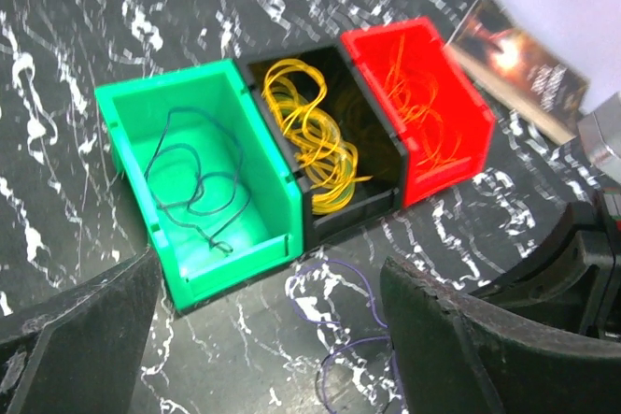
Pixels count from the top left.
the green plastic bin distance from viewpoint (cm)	36.1
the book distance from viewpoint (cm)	56.3
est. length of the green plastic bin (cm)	18.4
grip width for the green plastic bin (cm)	12.0
